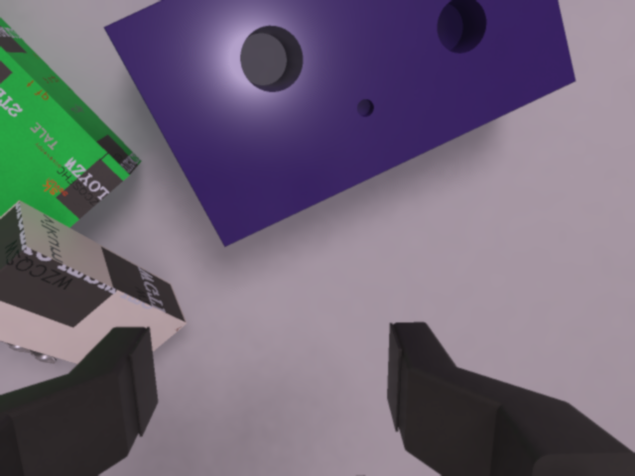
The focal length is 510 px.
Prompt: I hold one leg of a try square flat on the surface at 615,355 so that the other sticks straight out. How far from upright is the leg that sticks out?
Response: 0 degrees

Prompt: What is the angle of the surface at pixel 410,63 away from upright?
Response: 90 degrees

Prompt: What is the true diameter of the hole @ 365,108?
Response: 0.7 cm

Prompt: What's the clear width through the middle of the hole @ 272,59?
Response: 2.3 cm

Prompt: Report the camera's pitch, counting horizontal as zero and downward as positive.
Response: 69 degrees

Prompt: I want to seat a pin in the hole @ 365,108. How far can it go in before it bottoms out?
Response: 0.6 cm

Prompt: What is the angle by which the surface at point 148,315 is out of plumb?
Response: 59 degrees

